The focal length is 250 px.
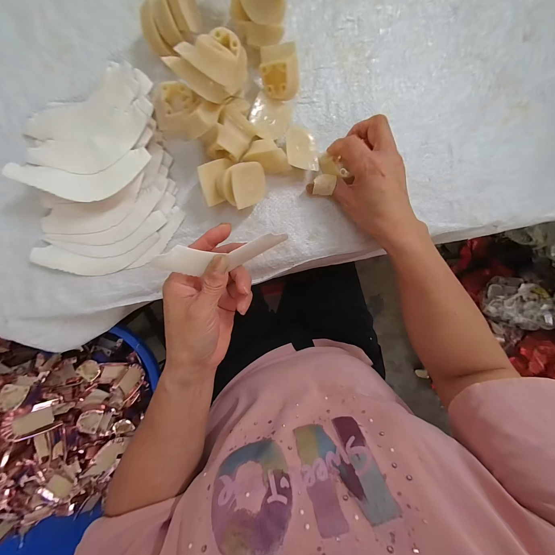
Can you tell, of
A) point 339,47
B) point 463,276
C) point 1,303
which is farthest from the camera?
point 463,276

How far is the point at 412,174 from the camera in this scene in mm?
311

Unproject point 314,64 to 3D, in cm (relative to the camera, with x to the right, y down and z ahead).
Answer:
(4.2, -24.0, 28.4)

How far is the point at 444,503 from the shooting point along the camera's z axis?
166 millimetres

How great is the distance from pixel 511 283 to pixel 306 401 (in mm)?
1104

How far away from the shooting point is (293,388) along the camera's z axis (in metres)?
0.280

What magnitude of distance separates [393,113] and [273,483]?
0.395 metres

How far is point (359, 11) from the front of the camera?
0.286 m

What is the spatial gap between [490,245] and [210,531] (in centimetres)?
127.6

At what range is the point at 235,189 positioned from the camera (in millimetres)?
238

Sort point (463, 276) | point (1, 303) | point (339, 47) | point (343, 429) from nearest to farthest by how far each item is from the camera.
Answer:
point (343, 429)
point (1, 303)
point (339, 47)
point (463, 276)

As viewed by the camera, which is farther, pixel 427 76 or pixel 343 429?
pixel 427 76

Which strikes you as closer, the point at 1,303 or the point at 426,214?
the point at 1,303

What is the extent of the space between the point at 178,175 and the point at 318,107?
0.579 ft

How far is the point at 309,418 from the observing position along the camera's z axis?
0.245 meters

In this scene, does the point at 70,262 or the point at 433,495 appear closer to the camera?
the point at 433,495

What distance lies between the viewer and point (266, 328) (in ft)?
1.429

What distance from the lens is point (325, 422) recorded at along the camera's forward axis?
23.8cm

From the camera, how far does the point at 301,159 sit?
26.2 centimetres

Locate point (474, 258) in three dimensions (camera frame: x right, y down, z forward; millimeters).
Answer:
(854, -83, 1093)

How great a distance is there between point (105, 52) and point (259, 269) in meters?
0.267

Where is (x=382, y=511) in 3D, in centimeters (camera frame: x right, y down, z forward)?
(7.2, 16.0, 17.3)

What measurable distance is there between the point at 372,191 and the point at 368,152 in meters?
0.037
